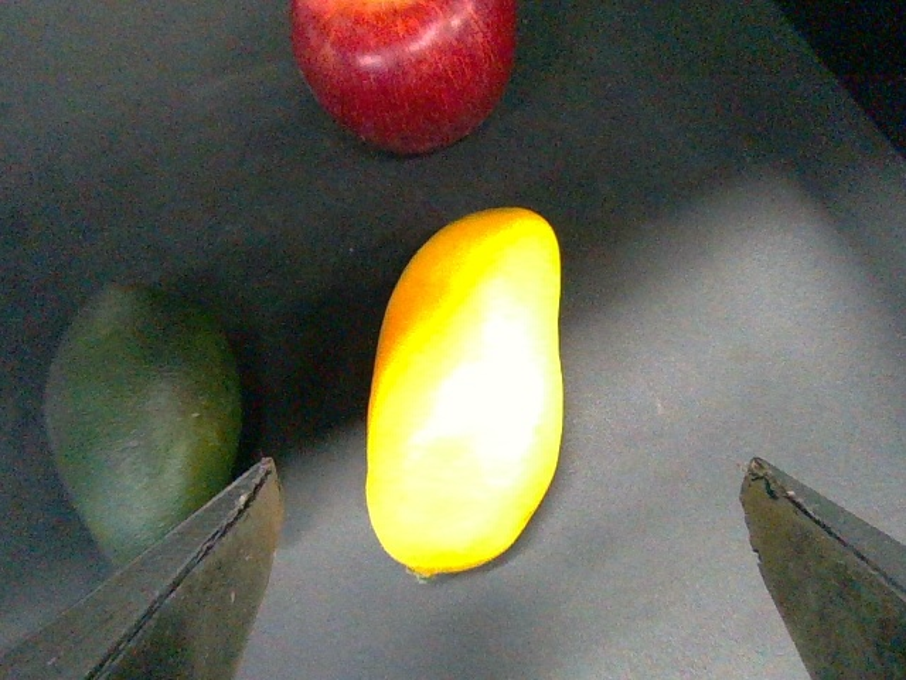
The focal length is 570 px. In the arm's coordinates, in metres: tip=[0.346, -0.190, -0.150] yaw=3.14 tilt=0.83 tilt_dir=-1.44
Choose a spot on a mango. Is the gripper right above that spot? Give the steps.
Mango: at (466, 395)
Going straight down, the gripper lands at: (510, 490)
Gap right in the picture ≈ -0.012 m
Gap up in the picture ≈ 0.025 m
Picture right, in the arm's axes = (cos(yaw), sin(yaw)) = (cos(3.14), sin(3.14)) = (-1.000, 0.002)
Picture up, in the arm's axes = (-sin(yaw), cos(yaw)) = (-0.002, -1.000)
Move = gap right · picture right + gap up · picture up = -0.012 · (-1.000, 0.002) + 0.025 · (-0.002, -1.000) = (0.012, -0.025) m
Target = tip + move = (0.346, -0.190) + (0.012, -0.025) = (0.358, -0.215) m
Length of the move = √(0.012² + (-0.025)²) = 0.028 m
Lined up (within 0.02 m)? 0.028 ≥ 0.02, so no
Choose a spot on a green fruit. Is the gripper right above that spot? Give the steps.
Green fruit: at (142, 418)
Going straight down, the gripper lands at: (510, 490)
Gap right in the picture ≈ -0.108 m
Gap up in the picture ≈ 0.019 m
Picture right, in the arm's axes = (cos(yaw), sin(yaw)) = (cos(3.14), sin(3.14)) = (-1.000, 0.002)
Picture up, in the arm's axes = (-sin(yaw), cos(yaw)) = (-0.002, -1.000)
Move = gap right · picture right + gap up · picture up = -0.108 · (-1.000, 0.002) + 0.019 · (-0.002, -1.000) = (0.108, -0.019) m
Target = tip + move = (0.346, -0.190) + (0.108, -0.019) = (0.454, -0.209) m
Length of the move = √(0.108² + (-0.019)²) = 0.110 m
Lined up (within 0.02 m)? 0.110 ≥ 0.02, so no
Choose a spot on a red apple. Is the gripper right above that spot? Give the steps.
Red apple: at (405, 63)
Going straight down, the gripper lands at: (510, 490)
Gap right in the picture ≈ -0.029 m
Gap up in the picture ≈ 0.126 m
Picture right, in the arm's axes = (cos(yaw), sin(yaw)) = (cos(3.14), sin(3.14)) = (-1.000, 0.002)
Picture up, in the arm's axes = (-sin(yaw), cos(yaw)) = (-0.002, -1.000)
Move = gap right · picture right + gap up · picture up = -0.029 · (-1.000, 0.002) + 0.126 · (-0.002, -1.000) = (0.029, -0.126) m
Target = tip + move = (0.346, -0.190) + (0.029, -0.126) = (0.375, -0.316) m
Length of the move = √(0.029² + (-0.126)²) = 0.129 m
Lined up (within 0.02 m)? 0.129 ≥ 0.02, so no
